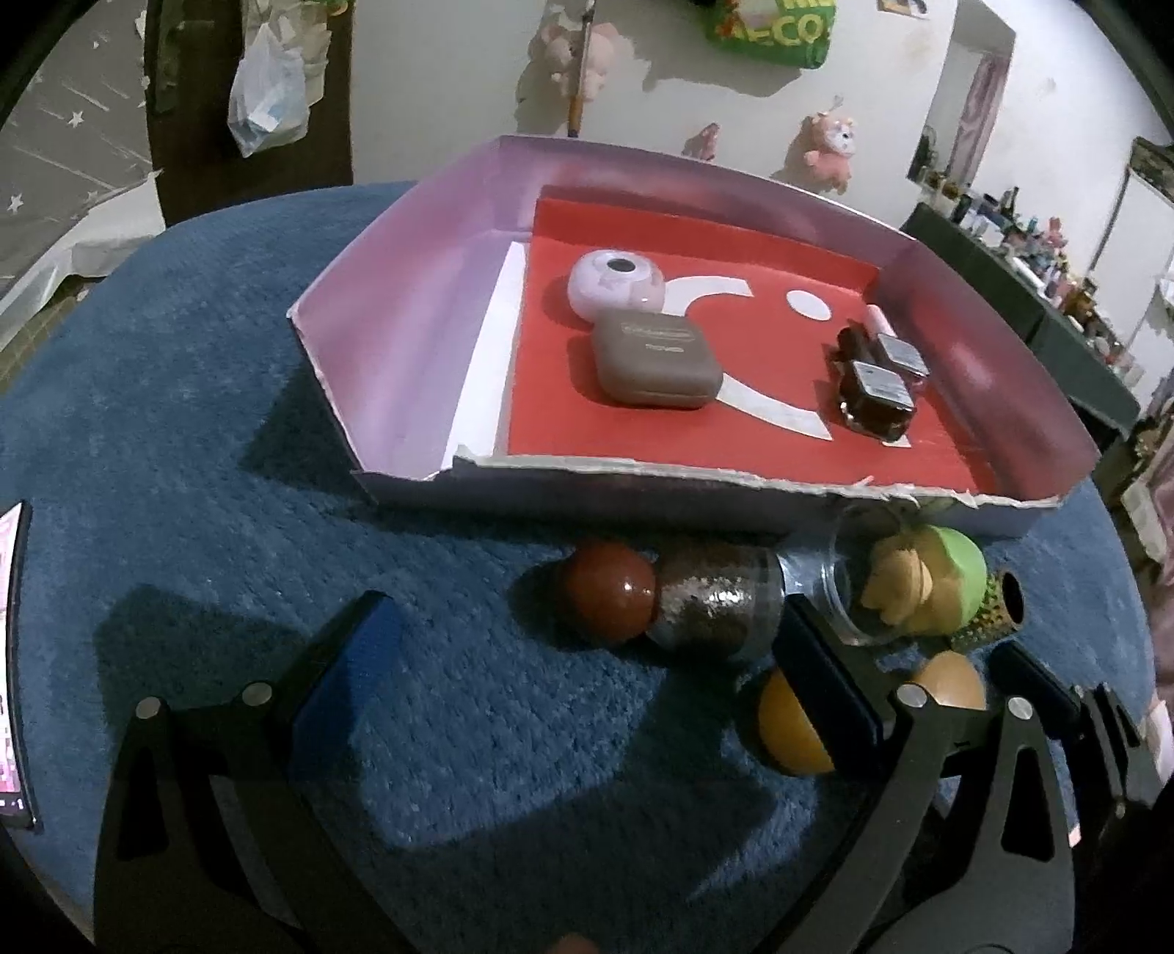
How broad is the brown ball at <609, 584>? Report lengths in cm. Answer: About 2.2 cm.
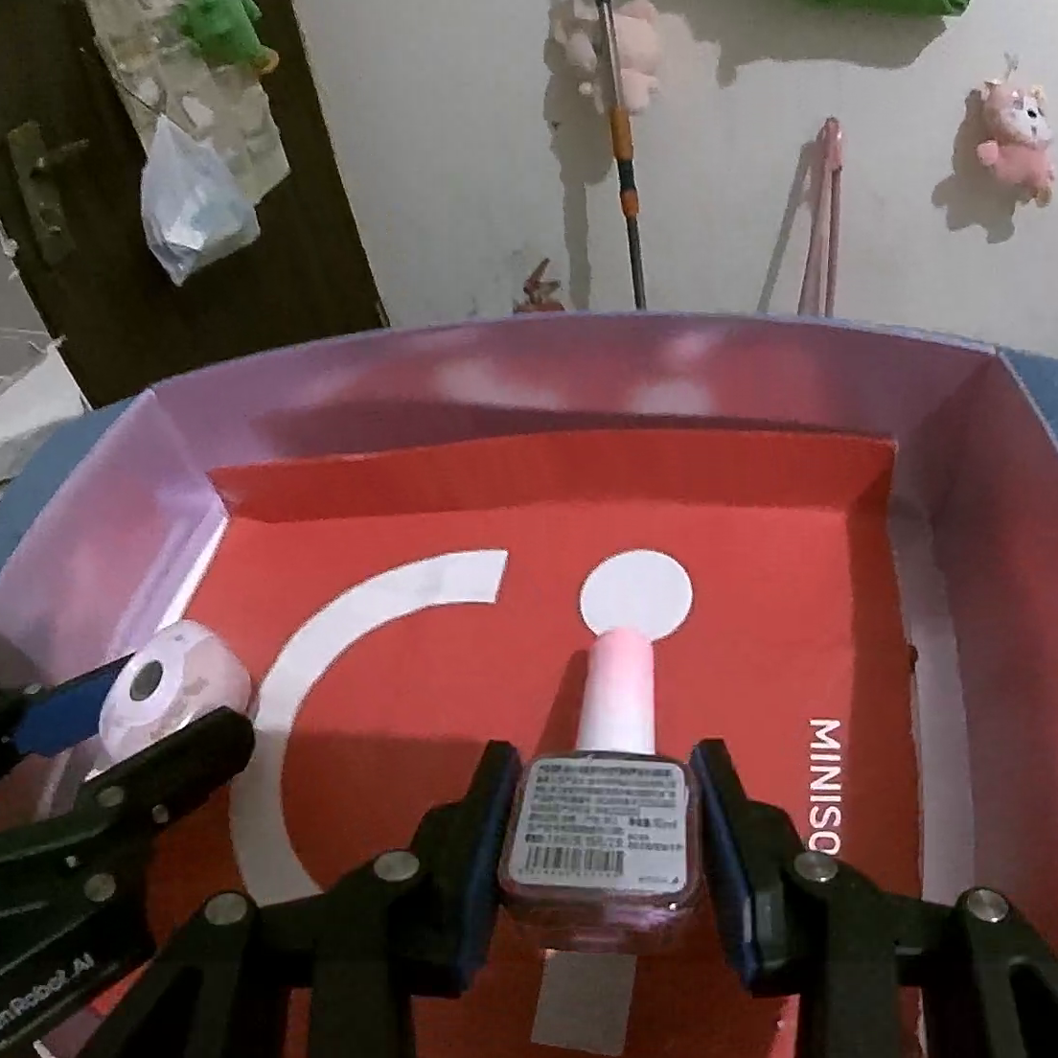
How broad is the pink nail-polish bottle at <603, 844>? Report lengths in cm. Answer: About 3.1 cm.
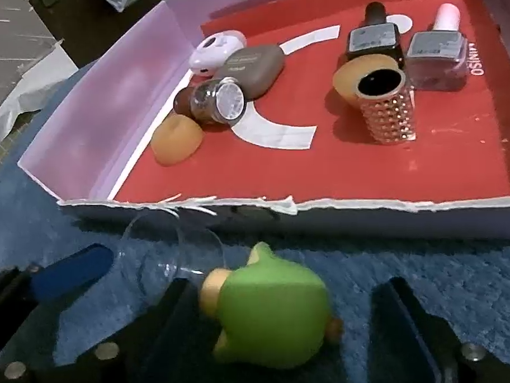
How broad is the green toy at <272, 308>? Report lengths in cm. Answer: About 3.7 cm.
